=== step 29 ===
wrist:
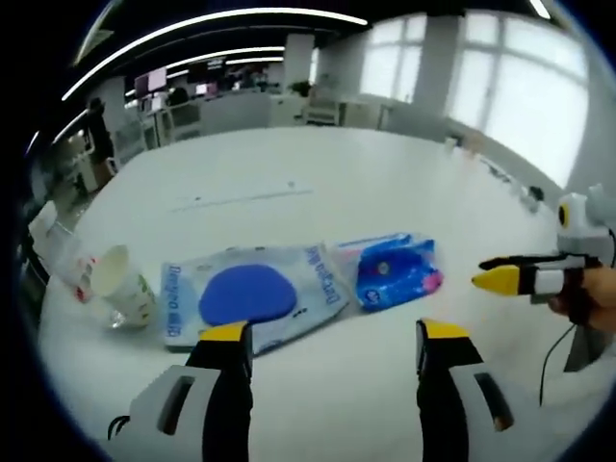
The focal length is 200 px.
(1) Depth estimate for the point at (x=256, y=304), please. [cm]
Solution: 19.9 centimetres.
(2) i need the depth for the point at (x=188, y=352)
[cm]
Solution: 15.1 centimetres.
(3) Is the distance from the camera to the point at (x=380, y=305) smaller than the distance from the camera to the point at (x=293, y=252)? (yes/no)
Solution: Yes.
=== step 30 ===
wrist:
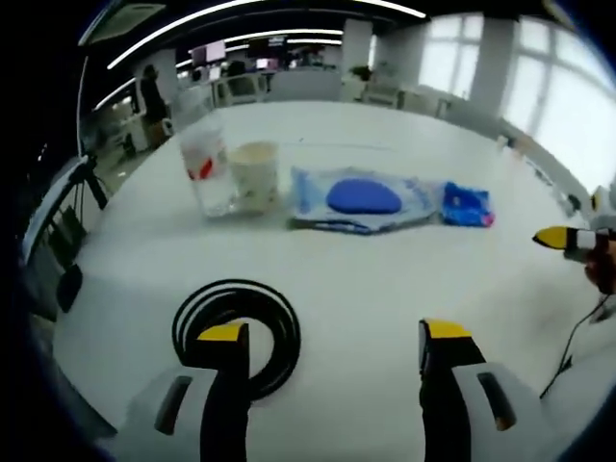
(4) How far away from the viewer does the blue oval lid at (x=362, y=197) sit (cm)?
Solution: 28.6 centimetres.
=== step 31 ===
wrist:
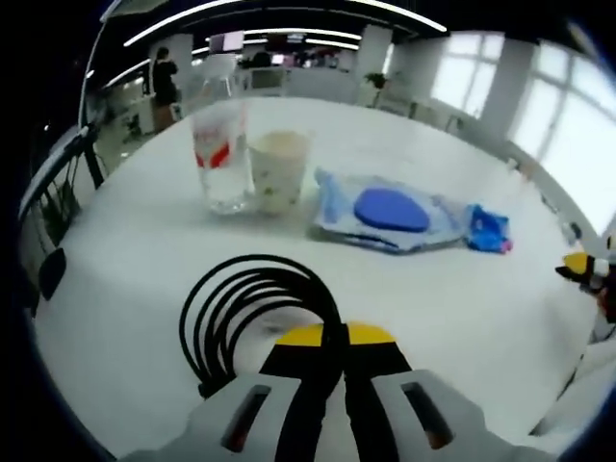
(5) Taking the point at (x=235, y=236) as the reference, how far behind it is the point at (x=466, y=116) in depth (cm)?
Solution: 200.1 centimetres.
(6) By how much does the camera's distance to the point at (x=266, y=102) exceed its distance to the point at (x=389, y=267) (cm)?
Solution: 46.9 centimetres.
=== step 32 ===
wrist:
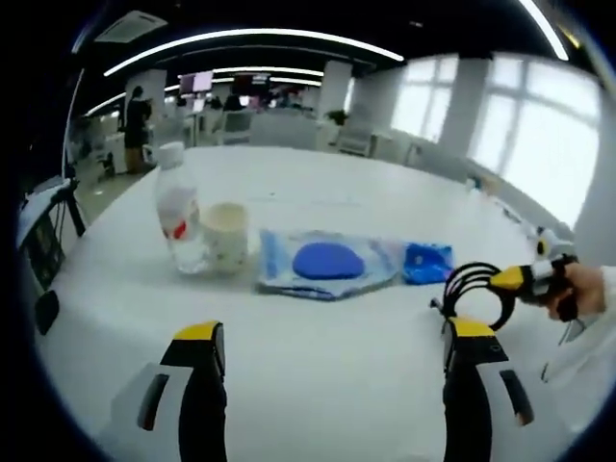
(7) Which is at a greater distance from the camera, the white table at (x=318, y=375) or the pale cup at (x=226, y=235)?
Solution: The pale cup.
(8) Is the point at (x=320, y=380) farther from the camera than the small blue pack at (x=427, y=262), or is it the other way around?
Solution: The small blue pack at (x=427, y=262).
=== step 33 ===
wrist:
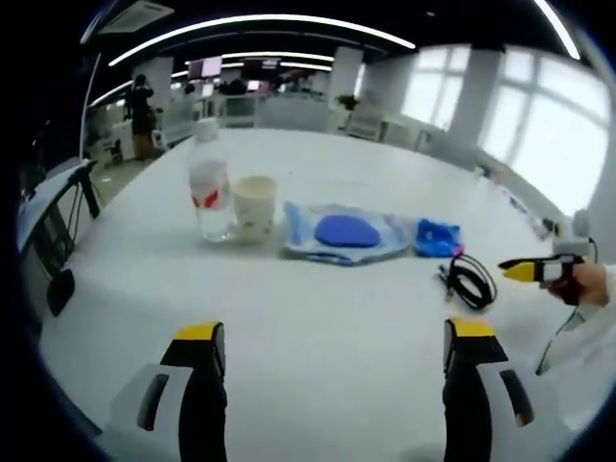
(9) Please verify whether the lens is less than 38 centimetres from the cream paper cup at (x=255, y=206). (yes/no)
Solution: Yes.
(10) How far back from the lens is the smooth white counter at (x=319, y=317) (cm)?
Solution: 22.5 centimetres.
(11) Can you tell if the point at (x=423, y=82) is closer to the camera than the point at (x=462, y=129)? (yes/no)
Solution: No.
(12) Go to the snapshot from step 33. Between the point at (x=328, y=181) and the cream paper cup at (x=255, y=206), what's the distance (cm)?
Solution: 29.1 centimetres.
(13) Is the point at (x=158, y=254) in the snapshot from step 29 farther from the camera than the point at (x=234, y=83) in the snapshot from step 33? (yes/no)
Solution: No.
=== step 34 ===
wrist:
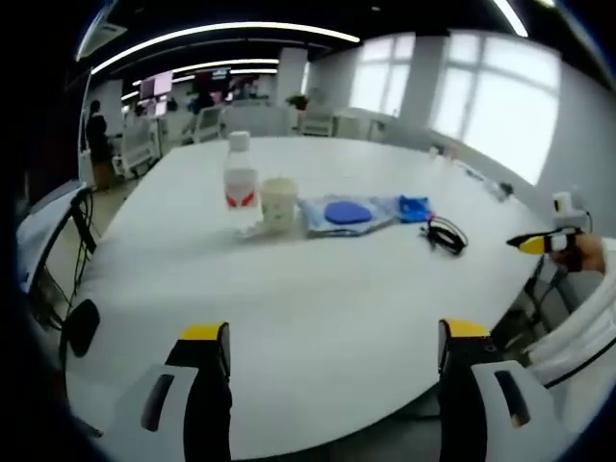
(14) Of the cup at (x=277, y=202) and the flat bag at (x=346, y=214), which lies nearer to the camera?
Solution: The cup.
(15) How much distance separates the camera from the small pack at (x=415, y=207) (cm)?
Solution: 50.7 centimetres.
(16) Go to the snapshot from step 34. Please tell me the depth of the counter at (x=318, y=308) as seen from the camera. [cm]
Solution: 25.7 centimetres.
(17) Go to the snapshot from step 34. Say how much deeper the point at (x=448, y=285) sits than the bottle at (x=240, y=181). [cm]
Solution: 4.5 centimetres.
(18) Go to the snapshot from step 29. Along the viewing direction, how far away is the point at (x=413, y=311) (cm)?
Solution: 22.3 centimetres.
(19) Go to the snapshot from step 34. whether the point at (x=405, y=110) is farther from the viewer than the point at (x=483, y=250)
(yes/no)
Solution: Yes.
